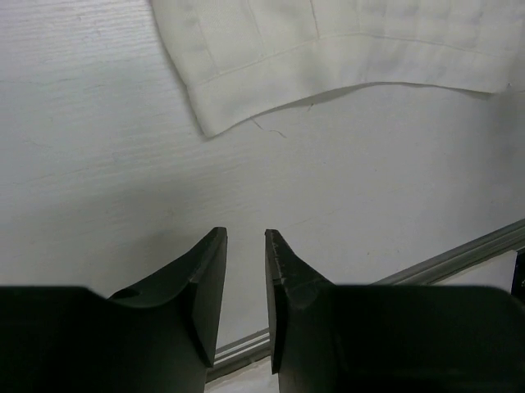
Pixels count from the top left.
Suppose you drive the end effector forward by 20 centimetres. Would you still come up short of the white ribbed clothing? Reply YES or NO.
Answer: NO
